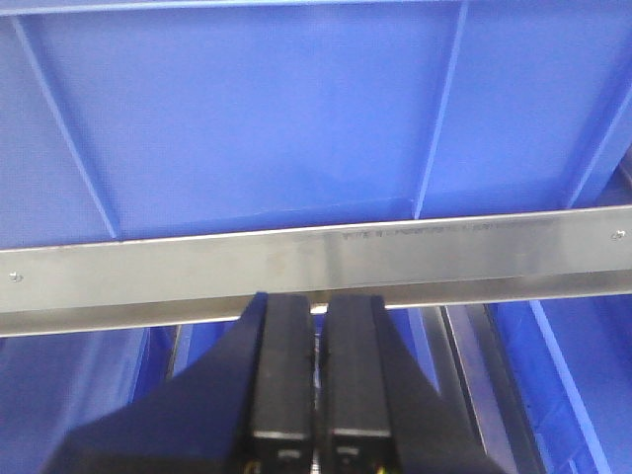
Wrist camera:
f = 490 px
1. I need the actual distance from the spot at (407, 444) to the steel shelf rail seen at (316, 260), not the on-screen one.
That's roughly 0.234 m.
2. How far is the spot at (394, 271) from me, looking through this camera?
The camera is 0.306 m from the spot at (394, 271).
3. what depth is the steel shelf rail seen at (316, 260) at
Roughly 0.298 m from the viewpoint.
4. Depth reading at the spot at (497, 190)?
0.310 m, roughly.
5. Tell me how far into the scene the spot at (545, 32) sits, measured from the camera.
Its depth is about 0.239 m.
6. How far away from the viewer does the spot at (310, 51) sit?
0.237 m.
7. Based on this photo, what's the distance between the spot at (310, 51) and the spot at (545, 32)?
Around 0.115 m.
